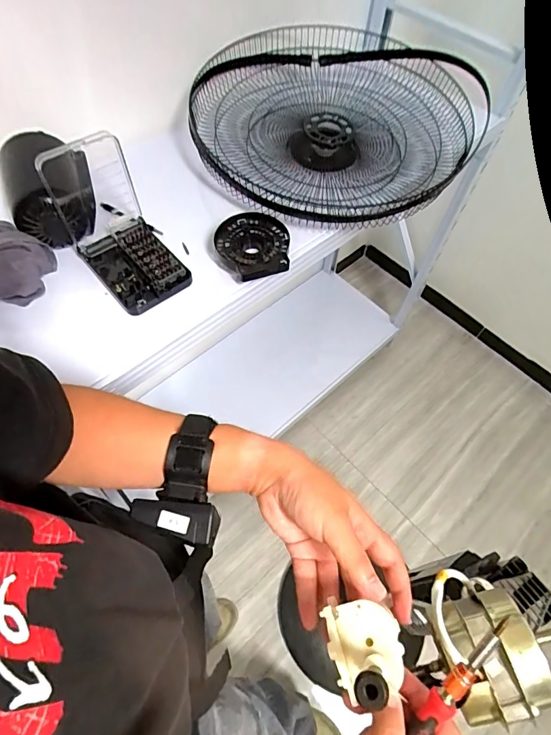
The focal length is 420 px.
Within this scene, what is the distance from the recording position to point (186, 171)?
87.1 centimetres

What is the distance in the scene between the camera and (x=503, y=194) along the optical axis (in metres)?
1.335

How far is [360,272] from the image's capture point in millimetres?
2034

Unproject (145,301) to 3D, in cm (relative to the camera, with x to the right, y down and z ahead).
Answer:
(-19.2, -9.7, 61.3)

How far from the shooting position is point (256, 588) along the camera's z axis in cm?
125.5

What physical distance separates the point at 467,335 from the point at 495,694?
1699 mm

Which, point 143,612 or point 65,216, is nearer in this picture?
point 143,612

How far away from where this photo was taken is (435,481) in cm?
144.4

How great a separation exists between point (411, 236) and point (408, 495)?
85.6cm

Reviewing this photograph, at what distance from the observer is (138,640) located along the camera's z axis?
30.4 centimetres

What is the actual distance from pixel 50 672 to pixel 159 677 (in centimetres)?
11.6

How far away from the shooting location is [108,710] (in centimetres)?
25.4

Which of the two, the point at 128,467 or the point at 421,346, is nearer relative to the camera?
the point at 128,467

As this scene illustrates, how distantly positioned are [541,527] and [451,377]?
60.4cm

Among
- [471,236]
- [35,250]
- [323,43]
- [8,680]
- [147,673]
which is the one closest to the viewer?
[8,680]

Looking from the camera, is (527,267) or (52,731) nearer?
(52,731)

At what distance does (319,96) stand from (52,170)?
0.648 metres

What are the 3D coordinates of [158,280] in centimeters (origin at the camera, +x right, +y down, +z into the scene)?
(-17.6, -13.2, 62.9)

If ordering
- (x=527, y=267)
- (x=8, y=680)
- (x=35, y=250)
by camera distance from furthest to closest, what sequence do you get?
1. (x=527, y=267)
2. (x=35, y=250)
3. (x=8, y=680)

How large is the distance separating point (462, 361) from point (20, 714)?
1799 mm

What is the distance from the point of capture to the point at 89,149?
586 millimetres

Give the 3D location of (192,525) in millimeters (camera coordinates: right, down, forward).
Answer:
(-66, 126, 334)

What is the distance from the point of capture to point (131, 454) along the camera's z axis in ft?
1.122
